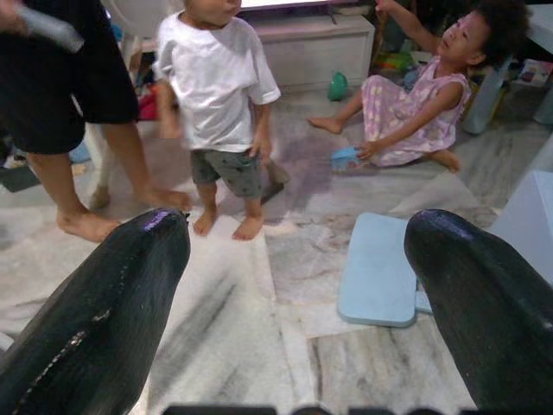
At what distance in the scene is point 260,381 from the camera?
2.625 ft

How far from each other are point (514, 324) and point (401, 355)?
0.87 meters

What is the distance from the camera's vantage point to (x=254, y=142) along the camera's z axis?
0.88 meters

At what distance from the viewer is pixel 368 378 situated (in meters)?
0.80

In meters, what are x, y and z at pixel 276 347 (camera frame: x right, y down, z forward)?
(-0.005, 0.340, 0.854)

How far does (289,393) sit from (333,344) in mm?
154

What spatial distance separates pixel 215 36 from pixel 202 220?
22.30 inches

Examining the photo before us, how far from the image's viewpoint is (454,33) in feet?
3.45

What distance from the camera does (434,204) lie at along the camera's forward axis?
1170 millimetres

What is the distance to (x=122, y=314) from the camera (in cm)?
6.4

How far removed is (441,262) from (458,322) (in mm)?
15

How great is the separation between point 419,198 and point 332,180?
11.90 inches

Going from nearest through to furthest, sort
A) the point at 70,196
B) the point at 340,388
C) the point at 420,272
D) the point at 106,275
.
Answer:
the point at 106,275 < the point at 420,272 < the point at 340,388 < the point at 70,196

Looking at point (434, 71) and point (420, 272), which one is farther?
point (434, 71)

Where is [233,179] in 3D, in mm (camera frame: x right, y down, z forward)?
(-118, -72, 927)

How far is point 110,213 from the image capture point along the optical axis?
45.54 inches

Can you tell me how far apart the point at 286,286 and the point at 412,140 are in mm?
709

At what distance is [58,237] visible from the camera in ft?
3.62

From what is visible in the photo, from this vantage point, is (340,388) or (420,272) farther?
(340,388)

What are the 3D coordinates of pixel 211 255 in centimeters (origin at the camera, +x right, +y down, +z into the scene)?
(-20.0, 14.4, 104.5)

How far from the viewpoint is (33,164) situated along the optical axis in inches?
36.21

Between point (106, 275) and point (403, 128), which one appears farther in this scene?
point (403, 128)

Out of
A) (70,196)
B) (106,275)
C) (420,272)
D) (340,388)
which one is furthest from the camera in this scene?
(70,196)
